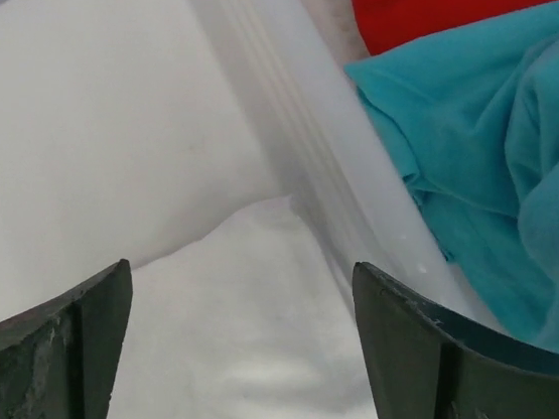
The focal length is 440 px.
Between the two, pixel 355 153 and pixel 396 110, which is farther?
pixel 396 110

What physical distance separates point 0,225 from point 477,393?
0.882ft

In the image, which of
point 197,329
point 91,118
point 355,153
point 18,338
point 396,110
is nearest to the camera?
point 18,338

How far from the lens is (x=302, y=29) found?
135 millimetres

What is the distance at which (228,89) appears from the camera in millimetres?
245

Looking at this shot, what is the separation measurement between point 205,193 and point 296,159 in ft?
0.174

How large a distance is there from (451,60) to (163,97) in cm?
15.8

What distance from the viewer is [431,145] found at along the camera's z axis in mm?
159

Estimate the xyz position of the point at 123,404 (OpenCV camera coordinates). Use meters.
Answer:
(-0.085, 0.106, 0.230)

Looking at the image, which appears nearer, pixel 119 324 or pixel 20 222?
pixel 119 324

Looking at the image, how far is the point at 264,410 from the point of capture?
0.732ft

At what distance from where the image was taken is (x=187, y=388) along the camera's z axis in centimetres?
22.8

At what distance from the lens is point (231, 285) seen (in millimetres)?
232

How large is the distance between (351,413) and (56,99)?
243 mm

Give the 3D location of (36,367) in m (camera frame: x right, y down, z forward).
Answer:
(-0.046, 0.030, 0.079)

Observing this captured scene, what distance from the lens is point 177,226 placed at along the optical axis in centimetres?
23.9

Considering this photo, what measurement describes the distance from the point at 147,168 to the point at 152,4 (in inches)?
3.95

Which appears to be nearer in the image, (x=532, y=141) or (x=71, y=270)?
(x=532, y=141)

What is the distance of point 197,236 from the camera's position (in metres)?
0.237

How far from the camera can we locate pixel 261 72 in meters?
0.244

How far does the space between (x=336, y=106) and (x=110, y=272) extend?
84mm

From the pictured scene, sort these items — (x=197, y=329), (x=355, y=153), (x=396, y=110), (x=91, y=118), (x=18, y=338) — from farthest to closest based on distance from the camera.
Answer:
(x=91, y=118) → (x=197, y=329) → (x=396, y=110) → (x=355, y=153) → (x=18, y=338)

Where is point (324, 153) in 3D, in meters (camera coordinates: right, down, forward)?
(0.024, -0.030, 0.235)
